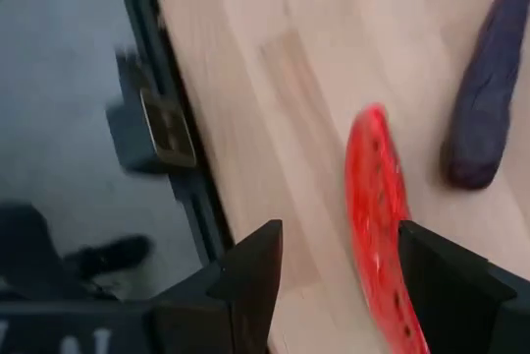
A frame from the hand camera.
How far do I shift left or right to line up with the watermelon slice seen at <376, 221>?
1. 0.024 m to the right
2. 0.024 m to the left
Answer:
1. 0.024 m to the right
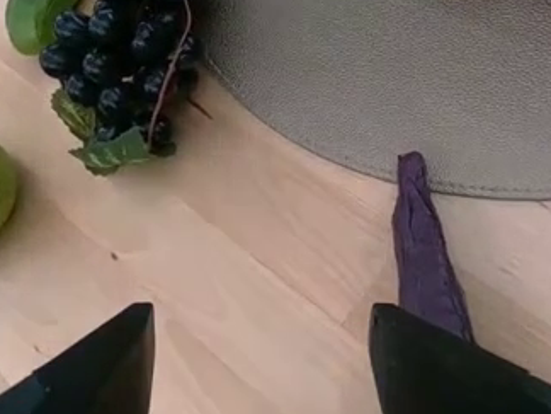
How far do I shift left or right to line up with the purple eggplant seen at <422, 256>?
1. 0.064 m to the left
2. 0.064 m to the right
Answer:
2. 0.064 m to the right
